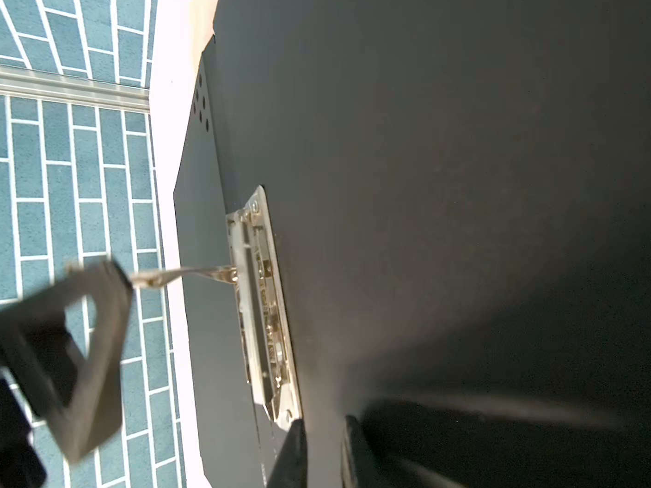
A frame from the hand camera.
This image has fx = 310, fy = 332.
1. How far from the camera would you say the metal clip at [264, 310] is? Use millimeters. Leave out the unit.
140
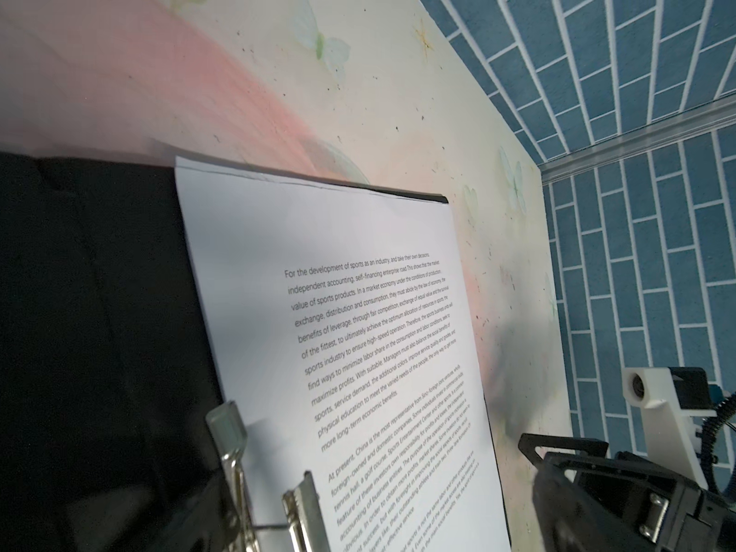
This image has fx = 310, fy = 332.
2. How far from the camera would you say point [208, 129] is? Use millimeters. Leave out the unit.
121
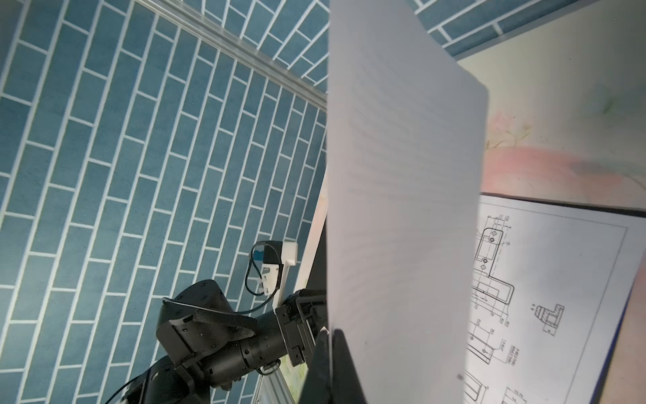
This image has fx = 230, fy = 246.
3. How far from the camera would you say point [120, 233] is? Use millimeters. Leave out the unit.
483
